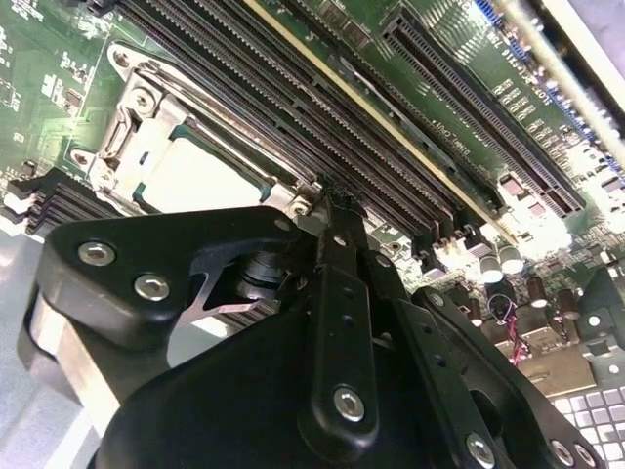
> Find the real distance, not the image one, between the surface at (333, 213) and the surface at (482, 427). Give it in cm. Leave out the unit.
8.5
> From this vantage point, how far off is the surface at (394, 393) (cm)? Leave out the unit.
7.6
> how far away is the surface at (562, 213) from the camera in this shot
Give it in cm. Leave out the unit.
13.0
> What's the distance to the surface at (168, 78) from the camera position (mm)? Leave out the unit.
129
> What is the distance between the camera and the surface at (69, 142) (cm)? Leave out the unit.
15.9
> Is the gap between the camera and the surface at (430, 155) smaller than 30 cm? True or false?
True
